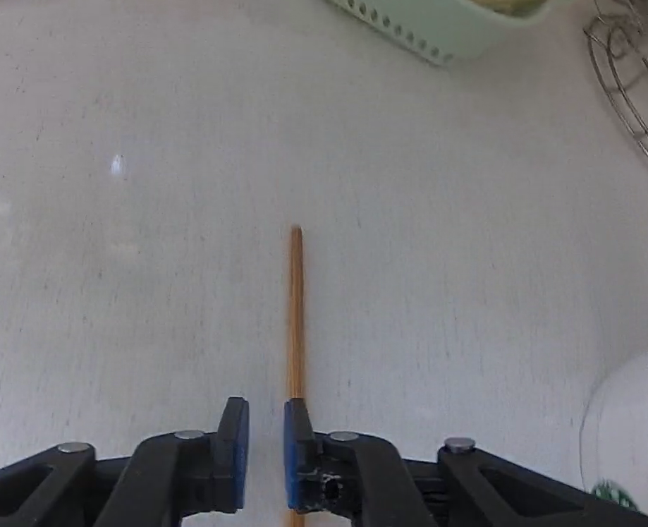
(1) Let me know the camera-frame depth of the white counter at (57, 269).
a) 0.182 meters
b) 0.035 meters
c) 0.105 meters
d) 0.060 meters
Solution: a)
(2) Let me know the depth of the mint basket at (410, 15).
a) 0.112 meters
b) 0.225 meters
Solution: b)
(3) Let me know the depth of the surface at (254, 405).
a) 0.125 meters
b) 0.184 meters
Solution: b)
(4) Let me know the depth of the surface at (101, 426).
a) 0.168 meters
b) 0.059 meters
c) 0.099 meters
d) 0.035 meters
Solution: a)
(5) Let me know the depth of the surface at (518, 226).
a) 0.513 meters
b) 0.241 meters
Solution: b)
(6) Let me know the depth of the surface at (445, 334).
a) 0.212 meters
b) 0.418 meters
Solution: a)
